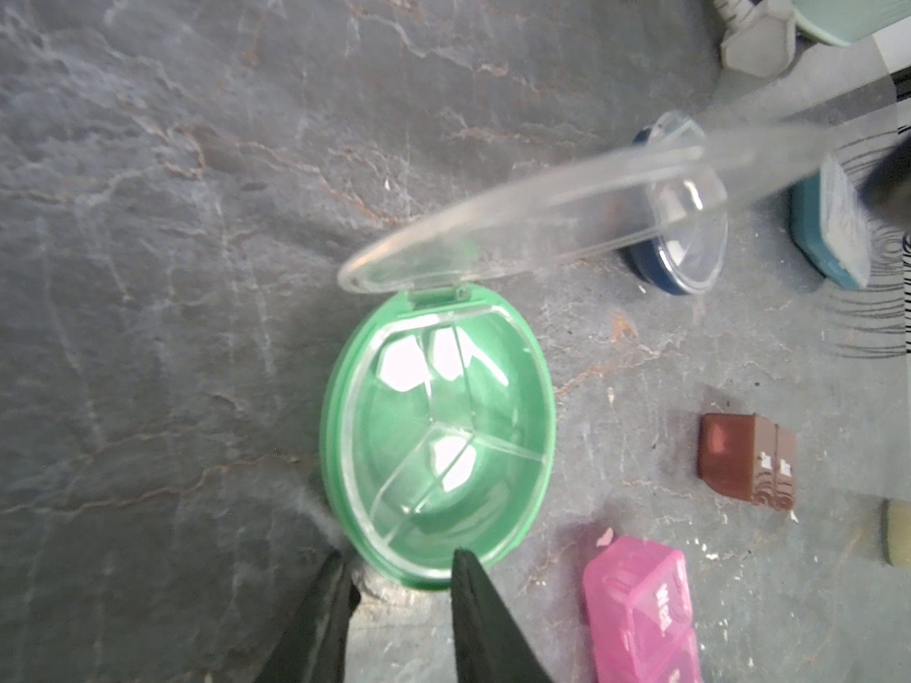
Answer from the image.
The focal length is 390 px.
Q: Horizontal alignment with the round green box near 438,439 requires moving which way, left or right?
A: right
Q: To point directly at the round green box near 438,439, which way does the arm need to shift in the wrist camera view, upward or downward?
A: up
Q: Is the round green box near 438,439 beyond where the jaws end up after a 5 centimetres advance along their pointing direction? Reply YES or NO.
A: NO
